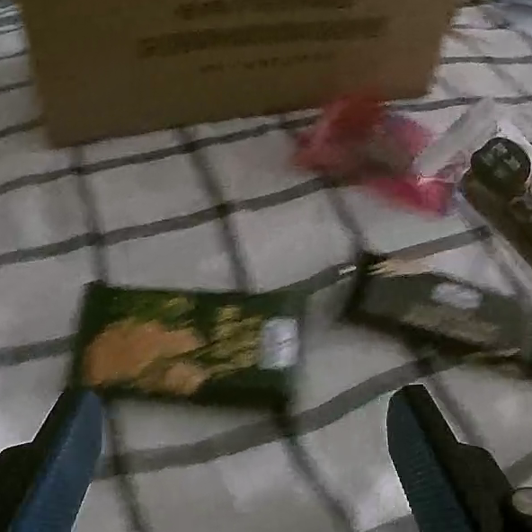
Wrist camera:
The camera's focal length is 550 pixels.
Prompt: Sweeping sideways from the photo's centre, which direction gets you to the green cracker packet seen at x=143, y=341 before you hit the edge, left or right?
Response: left

Prompt: With the camera turned upside down around its lens axis, which side of the dark small packet seen at x=467, y=322 would the green cracker packet seen at x=143, y=341 be on, right or left?
Response: right

